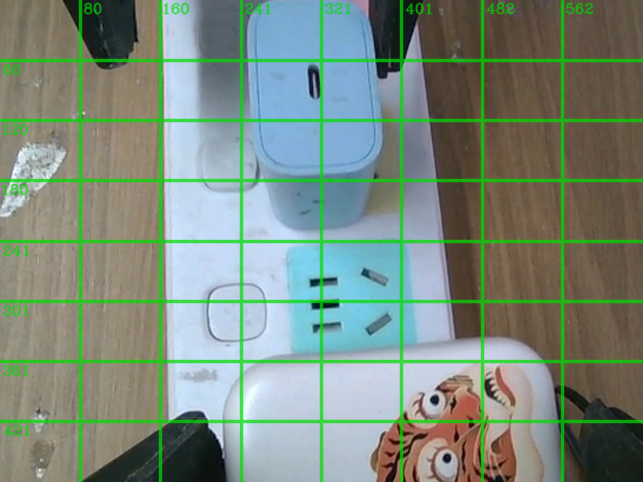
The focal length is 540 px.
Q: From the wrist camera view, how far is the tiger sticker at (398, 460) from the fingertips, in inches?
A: 0.4 in
